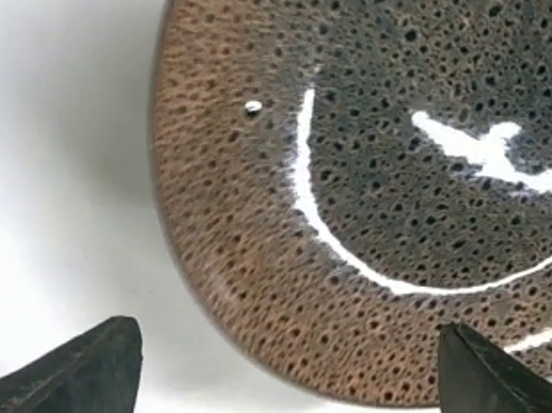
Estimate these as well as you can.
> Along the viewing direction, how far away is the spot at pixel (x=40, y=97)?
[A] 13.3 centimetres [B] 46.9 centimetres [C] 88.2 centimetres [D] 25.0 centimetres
D
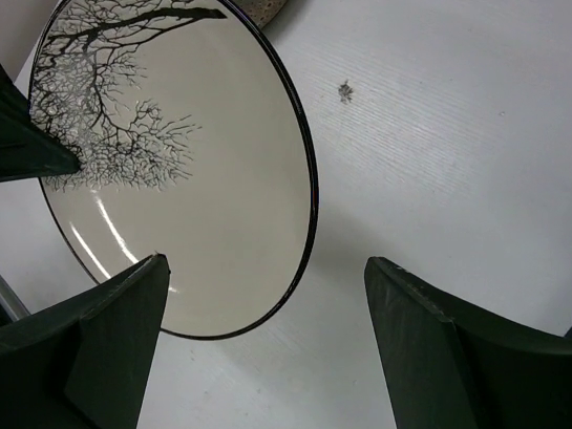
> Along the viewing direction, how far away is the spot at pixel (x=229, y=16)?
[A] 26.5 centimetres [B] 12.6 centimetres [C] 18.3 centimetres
C
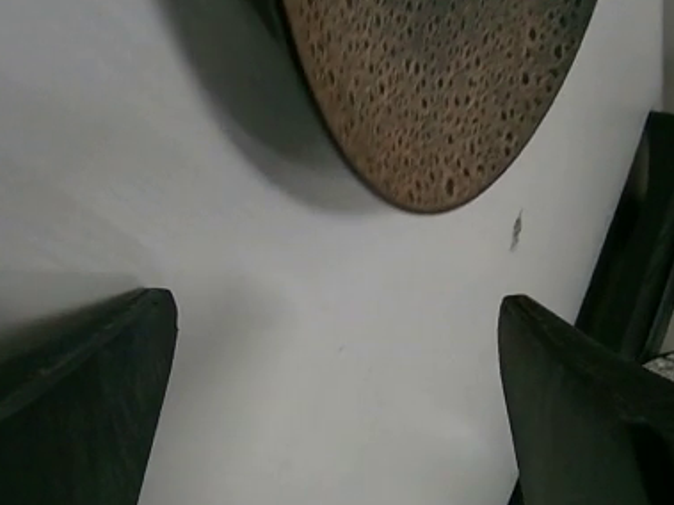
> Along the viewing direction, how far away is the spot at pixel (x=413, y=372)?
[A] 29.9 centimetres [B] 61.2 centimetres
A
